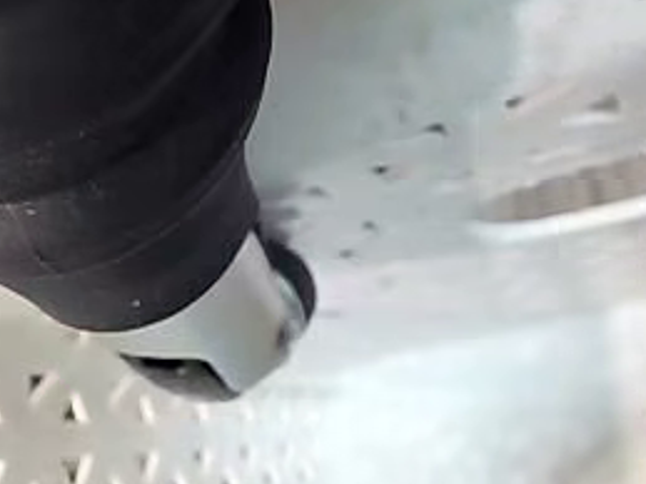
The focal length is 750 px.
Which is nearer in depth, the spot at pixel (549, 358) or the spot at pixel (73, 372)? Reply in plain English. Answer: The nearer one is the spot at pixel (73, 372).
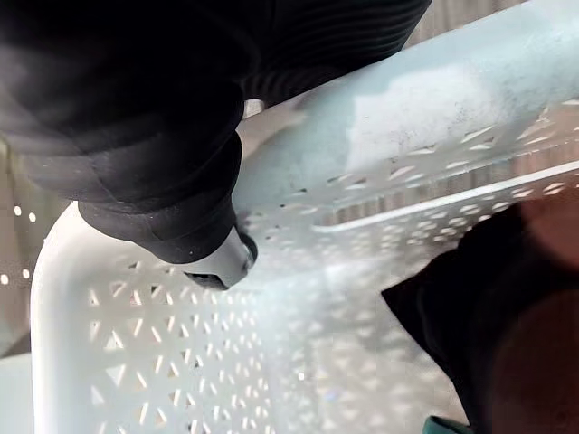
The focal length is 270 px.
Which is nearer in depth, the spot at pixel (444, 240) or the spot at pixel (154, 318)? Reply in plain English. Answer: The nearer one is the spot at pixel (154, 318).
